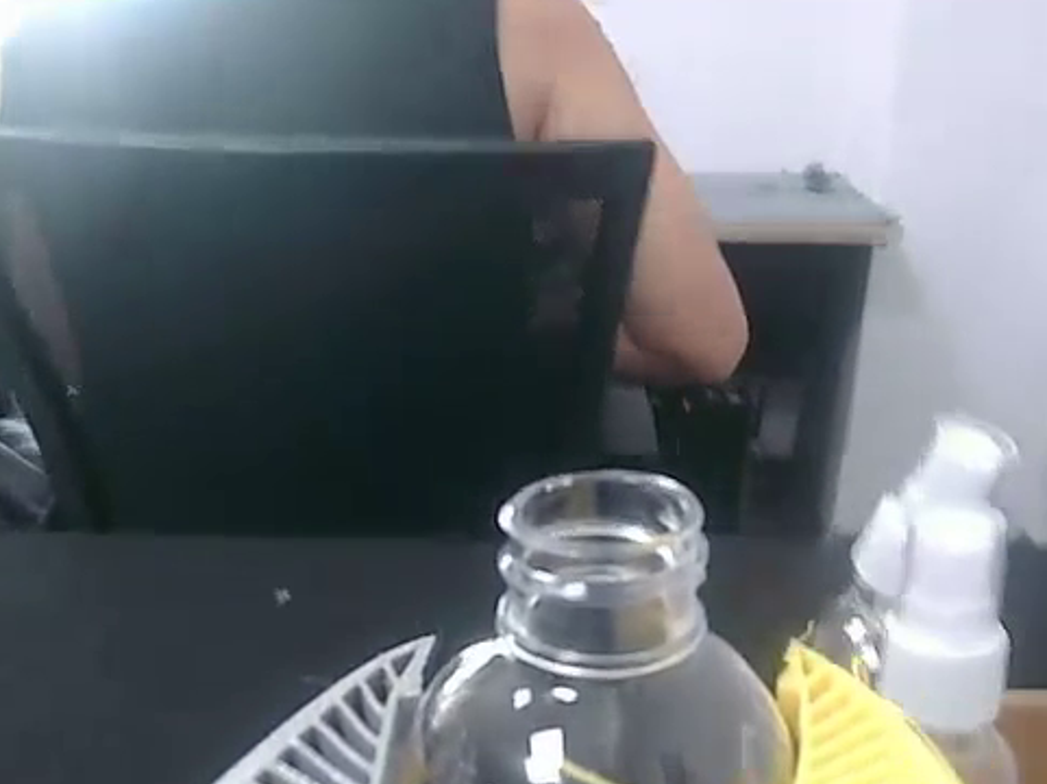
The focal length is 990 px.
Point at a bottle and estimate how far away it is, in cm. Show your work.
Pixel: (604, 717)
Opposite edges: (412, 741), (789, 741)
Size in pixels = 789 - 412 = 377 px
True size ≈ 4.1 cm
Depth = focal length * true size / size in pixels = 990 * 4.1 / 377 = 10.8 cm
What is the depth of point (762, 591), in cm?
43.9
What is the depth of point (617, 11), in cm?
170.5
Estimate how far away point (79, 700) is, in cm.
37.0
